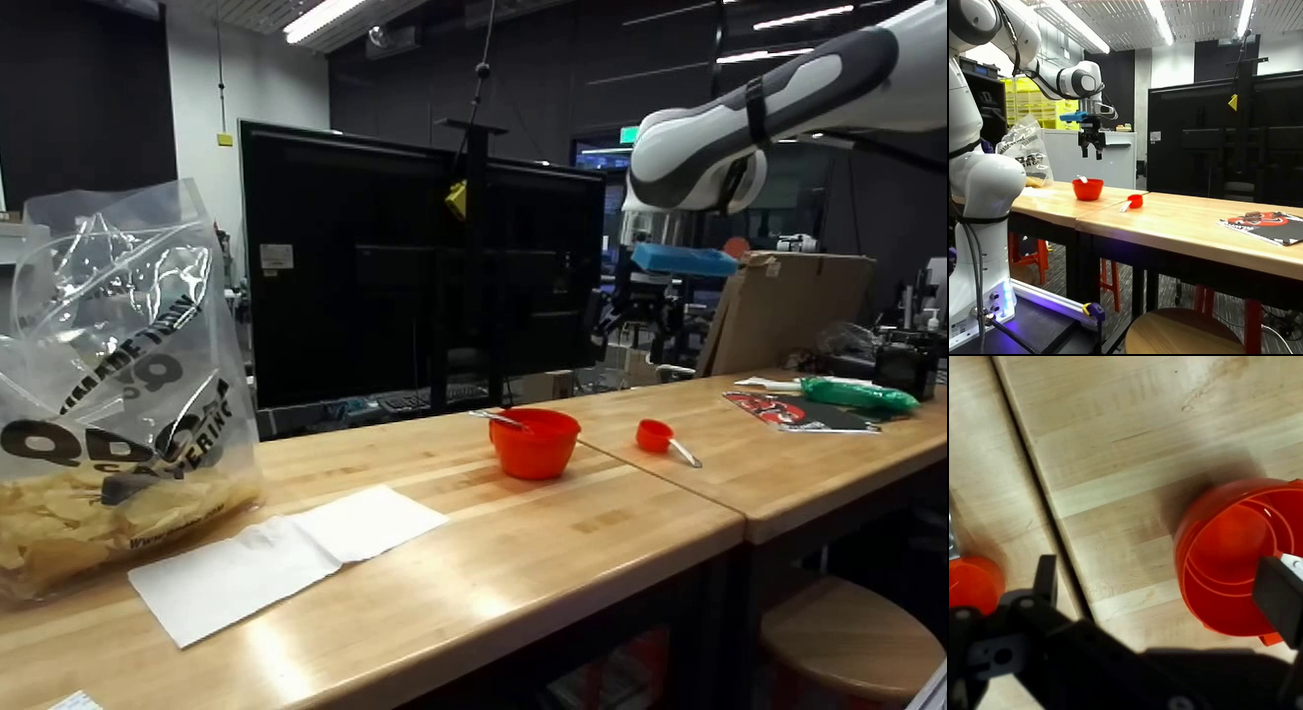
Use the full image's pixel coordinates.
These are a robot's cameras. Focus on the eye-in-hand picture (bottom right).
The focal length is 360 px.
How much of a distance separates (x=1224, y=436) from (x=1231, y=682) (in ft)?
0.914

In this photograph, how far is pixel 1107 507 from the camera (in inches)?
13.49

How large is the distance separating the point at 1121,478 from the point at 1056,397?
0.090 metres

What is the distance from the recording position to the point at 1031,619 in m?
0.104

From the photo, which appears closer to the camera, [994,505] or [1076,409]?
[1076,409]

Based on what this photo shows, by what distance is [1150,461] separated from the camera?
33.0 centimetres

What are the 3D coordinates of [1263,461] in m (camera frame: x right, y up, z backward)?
(0.126, 0.066, -0.347)

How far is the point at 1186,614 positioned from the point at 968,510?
255mm

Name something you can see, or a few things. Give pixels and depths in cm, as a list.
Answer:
- red bowl [1221, 619]: 31.9 cm
- measuring cup [968, 584]: 32.2 cm

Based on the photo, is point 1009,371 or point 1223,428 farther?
point 1223,428

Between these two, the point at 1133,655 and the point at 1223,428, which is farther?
the point at 1223,428

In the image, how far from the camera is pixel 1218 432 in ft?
1.081

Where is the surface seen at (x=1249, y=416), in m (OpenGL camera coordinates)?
(0.107, 0.102, -0.328)

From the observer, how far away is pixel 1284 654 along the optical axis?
0.455 metres

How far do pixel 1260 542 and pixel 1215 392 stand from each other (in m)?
0.138

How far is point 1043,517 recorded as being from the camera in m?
0.339

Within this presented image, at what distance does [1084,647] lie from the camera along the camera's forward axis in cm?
8.7

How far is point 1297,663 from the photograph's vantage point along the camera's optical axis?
3.40 inches
